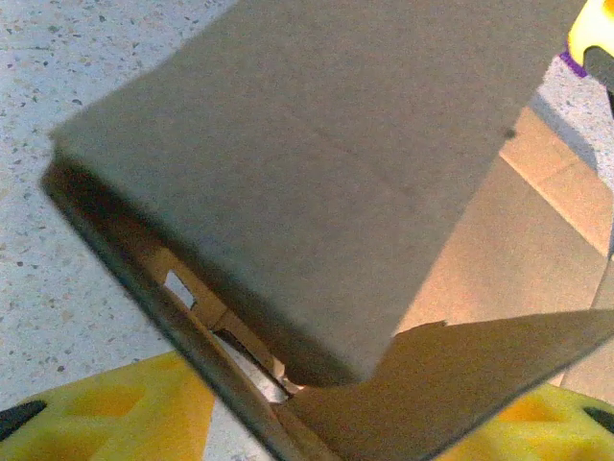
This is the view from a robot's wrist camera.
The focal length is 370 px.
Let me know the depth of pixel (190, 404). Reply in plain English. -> The depth at pixel (190, 404) is 7.6 centimetres.
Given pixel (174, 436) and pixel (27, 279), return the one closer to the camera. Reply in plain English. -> In the comparison between pixel (174, 436) and pixel (27, 279), the closer to the camera is pixel (174, 436).
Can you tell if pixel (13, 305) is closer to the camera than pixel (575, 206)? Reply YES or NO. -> YES
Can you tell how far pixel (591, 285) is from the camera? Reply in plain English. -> Looking through the camera, pixel (591, 285) is about 24.0 centimetres away.
